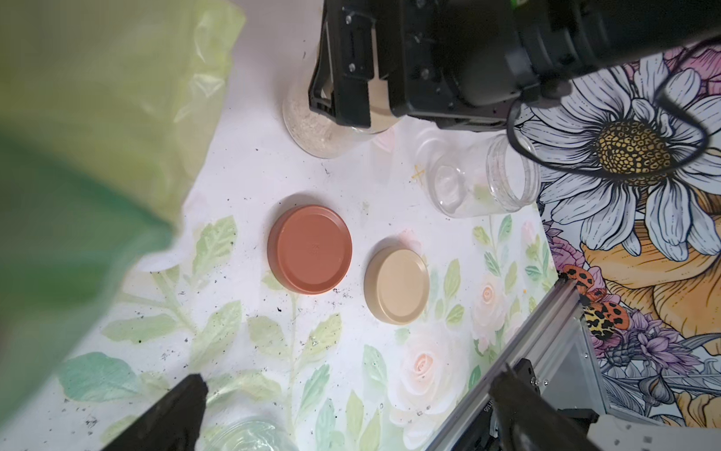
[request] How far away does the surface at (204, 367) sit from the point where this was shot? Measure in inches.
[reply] 10 inches
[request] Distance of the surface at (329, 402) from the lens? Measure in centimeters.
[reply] 30 centimeters
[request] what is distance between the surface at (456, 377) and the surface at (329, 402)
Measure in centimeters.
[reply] 19 centimeters
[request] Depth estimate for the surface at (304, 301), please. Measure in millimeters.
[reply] 292 millimeters
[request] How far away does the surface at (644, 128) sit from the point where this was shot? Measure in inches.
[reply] 17 inches
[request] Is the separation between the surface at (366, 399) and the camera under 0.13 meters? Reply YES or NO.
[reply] NO
